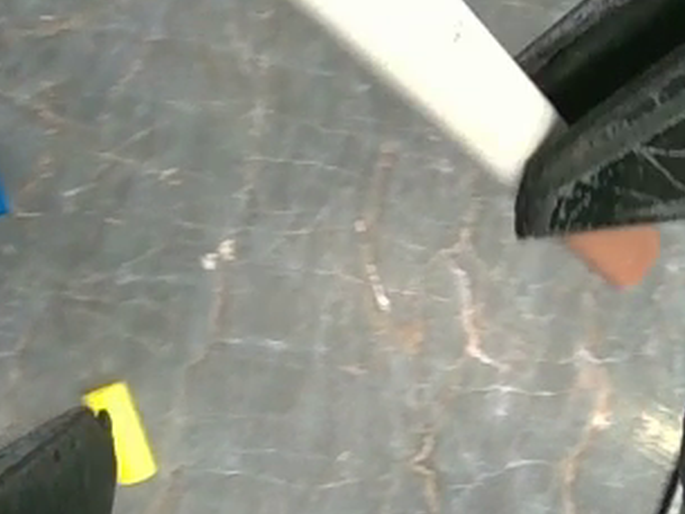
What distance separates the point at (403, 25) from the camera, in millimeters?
97
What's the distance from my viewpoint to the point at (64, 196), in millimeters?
309
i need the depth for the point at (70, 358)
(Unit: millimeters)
306
